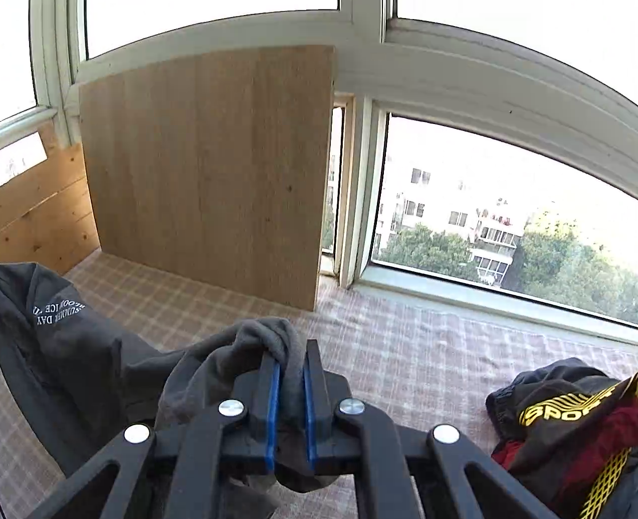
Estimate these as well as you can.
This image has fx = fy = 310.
Q1. Depth-wise, how much farther is the surface at (203, 203) than the surface at (268, 105)? Use cm.
A1. 11.9 cm

Q2. What's the z-distance of the surface at (324, 459) from the camera? Use cm.
A2. 6.2 cm

Q3. Taking 10 cm as the threshold, is the surface at (409, 445) beyond it from the camera? Return a boolean.
A3. false

Q4. If you stretched a string from the surface at (468, 38) straight to the surface at (472, 189), how long would it be? Use cm.
A4. 25.5 cm

